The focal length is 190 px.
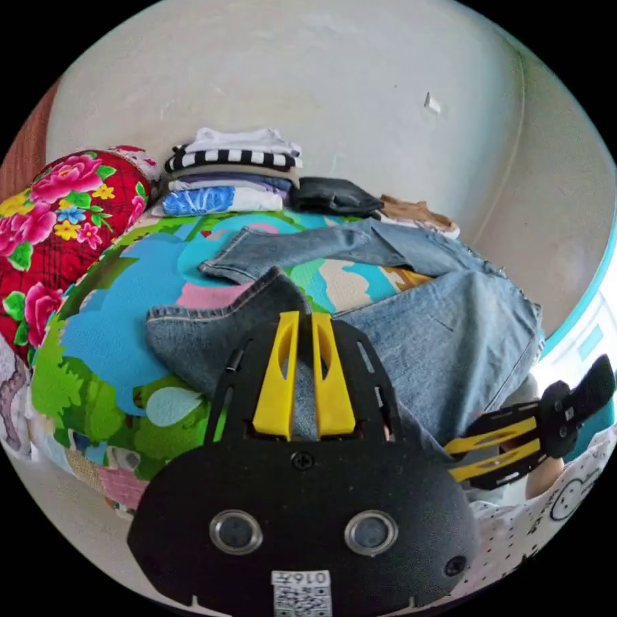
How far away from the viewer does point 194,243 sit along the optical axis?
1.357 feet

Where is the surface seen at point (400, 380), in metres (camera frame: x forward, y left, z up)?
(0.236, -0.128, -0.100)

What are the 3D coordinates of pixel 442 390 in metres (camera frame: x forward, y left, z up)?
(0.225, -0.200, -0.122)

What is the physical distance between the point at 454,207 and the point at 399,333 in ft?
5.164

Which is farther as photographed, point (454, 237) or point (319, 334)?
point (454, 237)

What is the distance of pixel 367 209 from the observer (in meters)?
0.686

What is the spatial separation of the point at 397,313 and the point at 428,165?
1250 mm

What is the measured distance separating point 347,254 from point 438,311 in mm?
251

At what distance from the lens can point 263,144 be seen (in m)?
0.512

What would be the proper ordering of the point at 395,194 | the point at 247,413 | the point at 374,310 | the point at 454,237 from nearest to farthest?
the point at 247,413
the point at 374,310
the point at 454,237
the point at 395,194

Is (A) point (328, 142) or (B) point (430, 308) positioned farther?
(A) point (328, 142)

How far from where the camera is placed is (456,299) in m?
0.356

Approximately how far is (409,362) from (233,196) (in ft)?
2.204

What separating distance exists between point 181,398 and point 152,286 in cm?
23.4

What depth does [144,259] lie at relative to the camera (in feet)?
1.101

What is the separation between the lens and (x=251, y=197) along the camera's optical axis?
56.6 cm

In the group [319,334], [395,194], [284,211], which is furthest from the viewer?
[395,194]

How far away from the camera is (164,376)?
0.188m

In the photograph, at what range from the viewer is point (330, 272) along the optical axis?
15.61 inches

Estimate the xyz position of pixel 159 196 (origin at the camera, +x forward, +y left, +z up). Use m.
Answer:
(0.676, 0.743, 0.558)

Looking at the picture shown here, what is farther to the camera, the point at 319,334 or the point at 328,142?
the point at 328,142

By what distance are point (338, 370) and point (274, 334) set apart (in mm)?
39

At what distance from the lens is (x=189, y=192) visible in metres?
0.495
